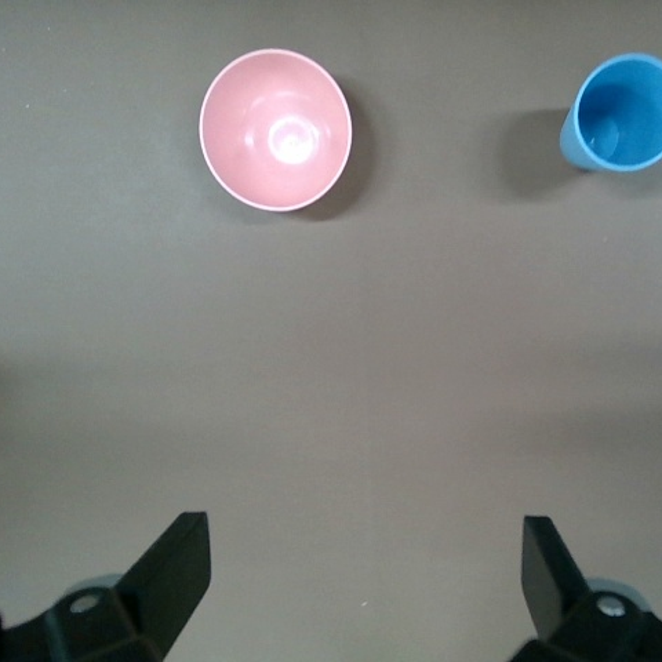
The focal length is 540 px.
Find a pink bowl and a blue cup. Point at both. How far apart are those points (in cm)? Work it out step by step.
Pink bowl: pixel (275, 116), depth: about 50.1 cm
Blue cup: pixel (625, 120), depth: about 47.9 cm
Difference in the image plane: about 32.2 cm
Depth difference = 50.1 - 47.9 = 2.2 cm
Distance = sqrt(difference in the image plane^2 + depth difference^2) = sqrt(32.2^2 + 2.2^2) = 32.3 cm
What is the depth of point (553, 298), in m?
0.531
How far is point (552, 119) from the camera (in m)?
0.501
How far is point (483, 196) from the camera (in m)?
0.517
